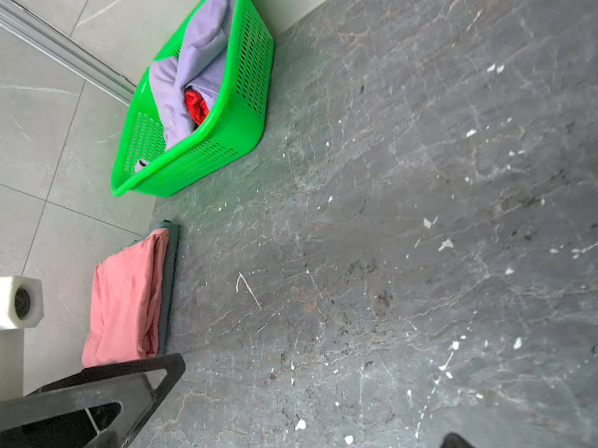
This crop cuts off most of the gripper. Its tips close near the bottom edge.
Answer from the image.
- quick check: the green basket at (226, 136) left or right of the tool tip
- left
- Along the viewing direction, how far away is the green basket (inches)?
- 17 inches
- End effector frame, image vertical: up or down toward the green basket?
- up
